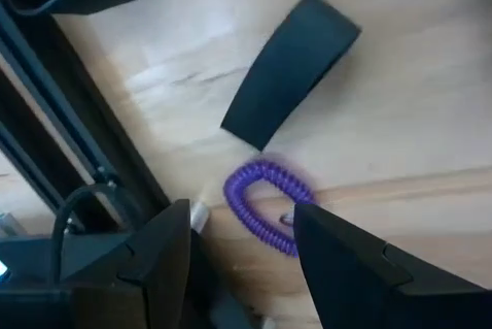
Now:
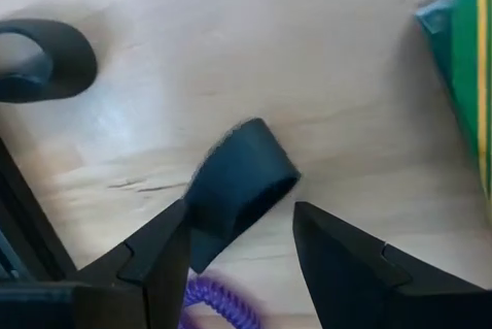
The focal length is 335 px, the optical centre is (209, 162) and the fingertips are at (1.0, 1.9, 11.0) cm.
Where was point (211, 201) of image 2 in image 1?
[269, 83]
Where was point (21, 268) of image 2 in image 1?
[106, 164]
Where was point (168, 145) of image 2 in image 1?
[225, 34]
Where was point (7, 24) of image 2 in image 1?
out of view
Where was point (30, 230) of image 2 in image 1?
[109, 132]
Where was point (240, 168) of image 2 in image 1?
[298, 44]
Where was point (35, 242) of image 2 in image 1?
[116, 145]
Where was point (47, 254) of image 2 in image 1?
[126, 154]
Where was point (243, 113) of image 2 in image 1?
out of view
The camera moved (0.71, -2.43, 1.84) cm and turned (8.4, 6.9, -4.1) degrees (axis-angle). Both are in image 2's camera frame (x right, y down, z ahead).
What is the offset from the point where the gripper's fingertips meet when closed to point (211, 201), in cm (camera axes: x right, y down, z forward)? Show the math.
Match in image 1: (269, 83)
Lens distortion: small
With the camera's turn undone = (269, 83) rotated by (-8.4, -6.9, 4.1) degrees = (231, 137)
Disparity in y = 137 − 201 = -64 px
Pixels from centre = 137 − 162 = -25 px
Depth = (focal length × move down − pixels from centre × move ahead) / disparity = (335 × (-2.43) − (-25) × 1.84) / (-64) = (-814.05 − (-46)) / (-64) = -768.05 / (-64) = 12.0 cm
Right of the camera = (x − centre x) × depth / focal length = (211 − 209) × 12.0 / 335 = 0.1 cm
Down from the camera = (y − centre y) × depth / focal length = (201 − 162) × 12.0 / 335 = 1.4 cm
From the fingertips = (right, down, depth) − fingertips = (0.1, 1.4, 12.0) − (1.0, 1.9, 11.0) = (-0.9, -0.5, 1.0) cm
Between the fingers? maybe
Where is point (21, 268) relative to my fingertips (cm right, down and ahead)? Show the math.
Match in image 1: (106, 164)
Lens distortion: small
With the camera's turn undone = (106, 164) rotated by (-8.4, -6.9, 4.1) degrees = (57, 205)
Disparity in y = 205 − 268 = -63 px
Pixels from centre = 205 − 162 = 43 px
Depth = (focal length × move down − pixels from centre × move ahead) / disparity = (335 × (-2.43) − 43 × 1.84) / (-63) = (-814.05 − 79.12) / (-63) = -893.17 / (-63) = 14.2 cm
Right of the camera ≈ -8.1 cm
Down from the camera ≈ 4.6 cm
From the fingertips = (right, down, depth) − fingertips = (-8.1, 4.6, 14.2) − (1.0, 1.9, 11.0) = (-9.1, 2.7, 3.2) cm
Between the fingers? no
